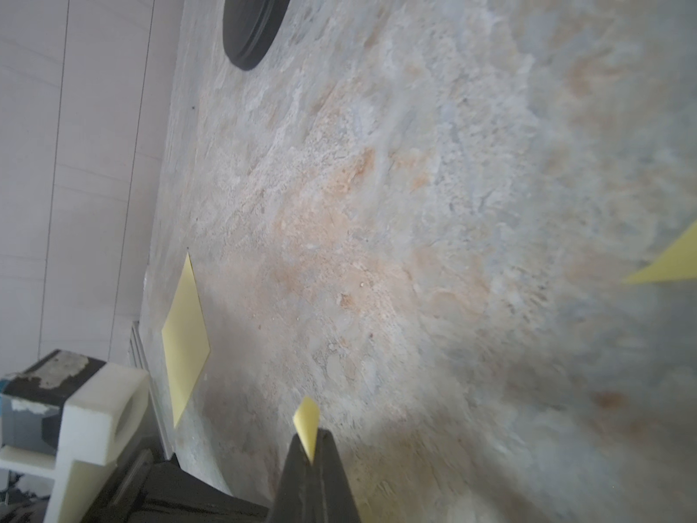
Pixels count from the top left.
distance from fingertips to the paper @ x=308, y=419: 0.8 centimeters
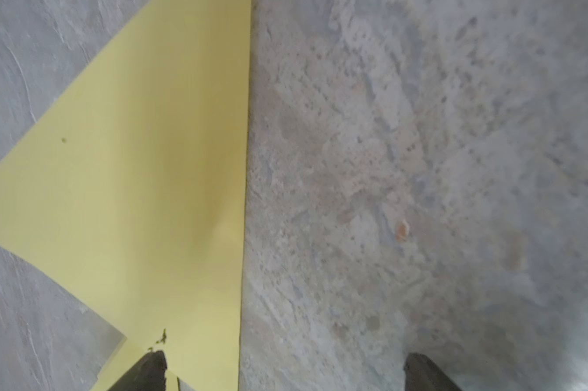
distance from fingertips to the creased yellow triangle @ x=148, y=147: 10.6 centimeters
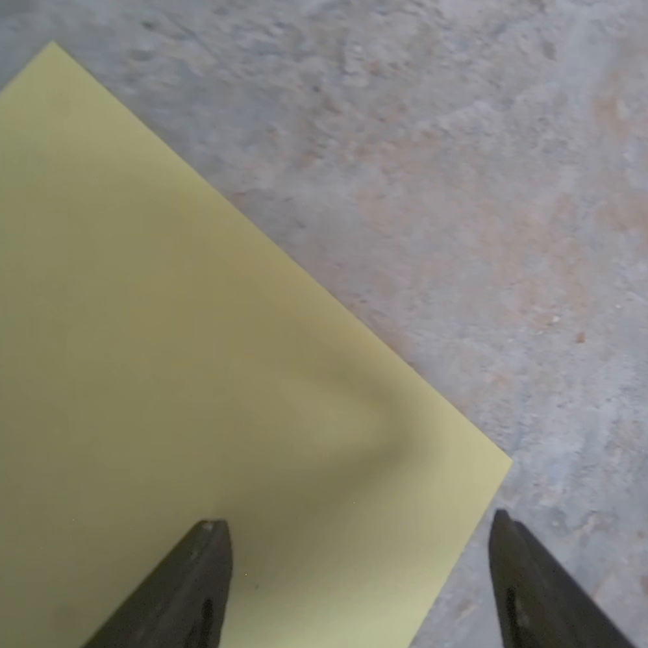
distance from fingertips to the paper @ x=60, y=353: 6.9 centimeters
